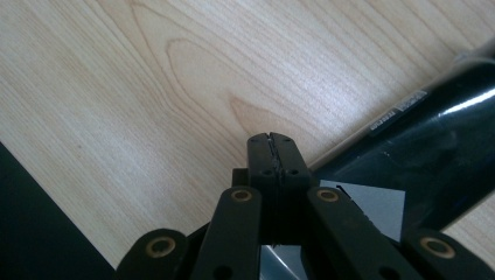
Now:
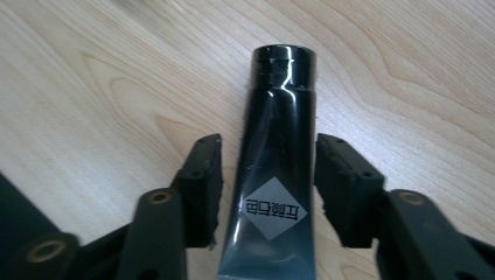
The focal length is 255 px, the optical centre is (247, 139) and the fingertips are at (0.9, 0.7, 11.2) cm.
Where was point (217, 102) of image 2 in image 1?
[322, 83]
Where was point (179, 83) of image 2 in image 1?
[267, 52]
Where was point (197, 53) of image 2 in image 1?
[299, 10]
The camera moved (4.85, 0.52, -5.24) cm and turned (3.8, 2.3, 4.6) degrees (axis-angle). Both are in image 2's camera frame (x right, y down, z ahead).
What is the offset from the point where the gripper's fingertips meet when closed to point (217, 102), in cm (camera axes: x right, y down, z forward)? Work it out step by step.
Match in image 1: (322, 83)
Lens distortion: small
With the camera's turn undone = (322, 83) rotated by (-3.8, -2.3, -4.6) degrees = (306, 96)
Disparity in x = 306 − 217 = 89 px
Pixels from centre = 306 − 247 = 59 px
Depth = (focal length × move right − pixels from centre × move ahead) ÷ disparity = (255 × 4.85 − 59 × (-5.24)) ÷ 89 = (1236.75 − (-309.16)) ÷ 89 = 1545.91 ÷ 89 = 17.4 cm
Right of the camera = (x − centre x) × depth ÷ focal length = (217 − 247) × 17.4 ÷ 255 = -2.0 cm
Down from the camera = (y − centre y) × depth ÷ focal length = (102 − 139) × 17.4 ÷ 255 = -2.5 cm
From the fingertips = (right, down, depth) − fingertips = (-2.0, -2.5, 17.4) − (0.9, 0.7, 11.2) = (-2.9, -3.2, 6.2) cm
Would the fingertips close on that exact spot? no
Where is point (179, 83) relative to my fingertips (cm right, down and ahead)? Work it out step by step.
Match in image 1: (267, 52)
Lens distortion: small
With the camera's turn undone = (267, 52) rotated by (-3.8, -2.3, -4.6) degrees = (250, 70)
Disparity in x = 250 − 179 = 71 px
Pixels from centre = 250 − 247 = 3 px
Depth = (focal length × move right − pixels from centre × move ahead) ÷ disparity = (255 × 4.85 − 3 × (-5.24)) ÷ 71 = (1236.75 − (-15.72)) ÷ 71 = 1252.47 ÷ 71 = 17.6 cm
Right of the camera = (x − centre x) × depth ÷ focal length = (179 − 247) × 17.6 ÷ 255 = -4.7 cm
Down from the camera = (y − centre y) × depth ÷ focal length = (83 − 139) × 17.6 ÷ 255 = -3.9 cm
From the fingertips = (right, down, depth) − fingertips = (-4.7, -3.9, 17.6) − (0.9, 0.7, 11.2) = (-5.6, -4.6, 6.4) cm
Would the fingertips close on that exact spot? no
